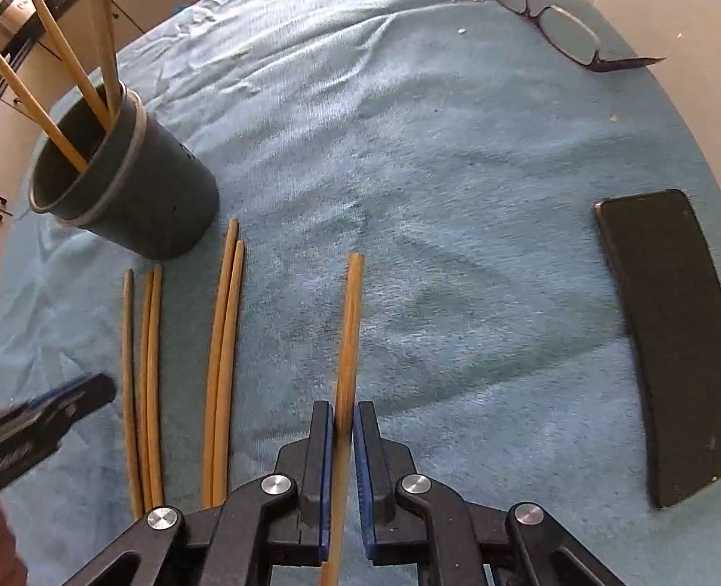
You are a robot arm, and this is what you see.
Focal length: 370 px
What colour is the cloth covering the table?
Blue
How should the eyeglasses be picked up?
Hold them gently by the frame and avoid touching or pressing on the lenses.
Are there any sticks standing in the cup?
Yes, there are wooden sticks standing in the cup.
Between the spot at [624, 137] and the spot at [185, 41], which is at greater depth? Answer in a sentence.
Comparing the spot at [624, 137] with the spot at [185, 41], the object at greater depth is the spot at [185, 41].
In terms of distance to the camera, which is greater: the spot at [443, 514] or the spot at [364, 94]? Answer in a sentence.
Measured from the camera, the farther of the spot at [443, 514] and the spot at [364, 94] is the spot at [364, 94].
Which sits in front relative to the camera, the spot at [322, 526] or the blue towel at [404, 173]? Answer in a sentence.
Of the spot at [322, 526] and the blue towel at [404, 173], the camera is closer to the spot at [322, 526].
